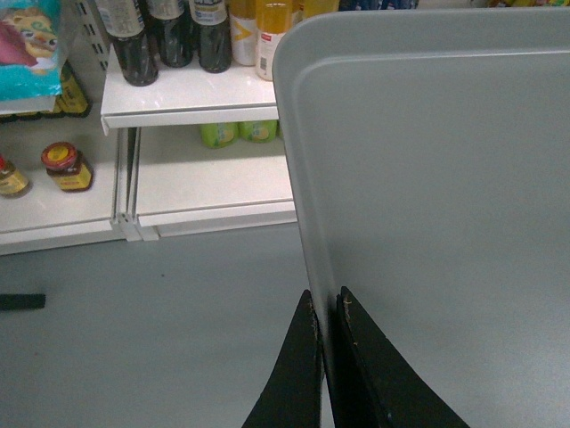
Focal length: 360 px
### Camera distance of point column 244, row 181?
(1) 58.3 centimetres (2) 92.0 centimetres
(2) 92.0 centimetres

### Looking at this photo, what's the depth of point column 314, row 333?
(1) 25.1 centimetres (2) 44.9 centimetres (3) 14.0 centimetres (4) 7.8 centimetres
(4) 7.8 centimetres

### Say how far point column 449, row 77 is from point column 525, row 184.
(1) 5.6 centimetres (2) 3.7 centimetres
(1) 5.6 centimetres

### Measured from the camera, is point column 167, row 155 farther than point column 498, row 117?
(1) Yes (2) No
(1) Yes

